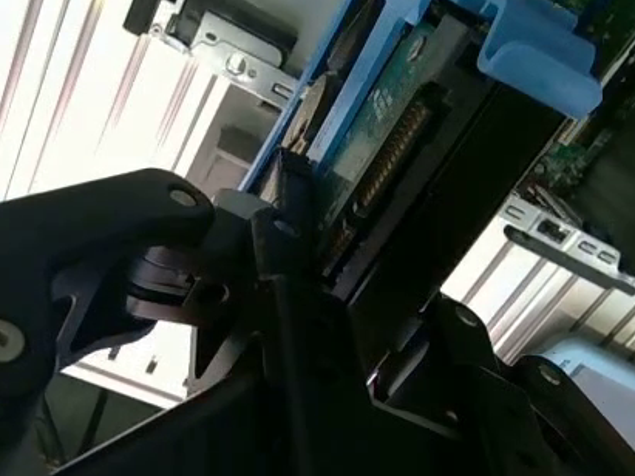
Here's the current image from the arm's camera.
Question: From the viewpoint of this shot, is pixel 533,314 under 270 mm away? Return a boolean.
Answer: false

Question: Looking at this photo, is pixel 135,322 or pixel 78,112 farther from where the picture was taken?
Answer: pixel 78,112

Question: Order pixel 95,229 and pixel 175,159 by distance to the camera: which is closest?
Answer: pixel 95,229

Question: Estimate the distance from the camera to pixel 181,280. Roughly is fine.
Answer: 109 mm

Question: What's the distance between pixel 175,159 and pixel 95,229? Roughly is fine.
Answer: 434 mm

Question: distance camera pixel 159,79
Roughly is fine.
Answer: 480 mm

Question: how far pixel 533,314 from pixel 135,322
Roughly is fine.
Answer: 560 mm

